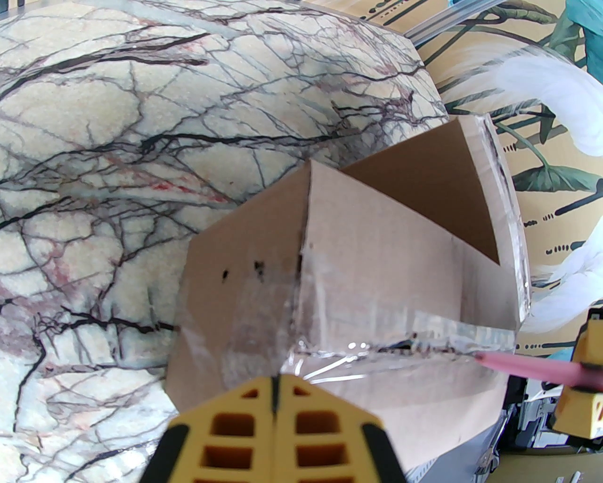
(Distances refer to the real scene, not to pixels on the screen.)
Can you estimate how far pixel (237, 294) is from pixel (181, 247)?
12.5 centimeters.
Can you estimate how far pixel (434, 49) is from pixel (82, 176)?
81.1 centimeters.
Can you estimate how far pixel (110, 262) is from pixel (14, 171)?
11.3 centimeters.
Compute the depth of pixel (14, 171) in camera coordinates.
17.4 centimeters.
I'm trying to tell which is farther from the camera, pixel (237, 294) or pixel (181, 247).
Pixel (181, 247).
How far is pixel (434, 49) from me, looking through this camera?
61.5 centimeters.
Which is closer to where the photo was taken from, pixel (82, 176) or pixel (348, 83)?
Pixel (82, 176).
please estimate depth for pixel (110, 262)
21.2 centimeters.
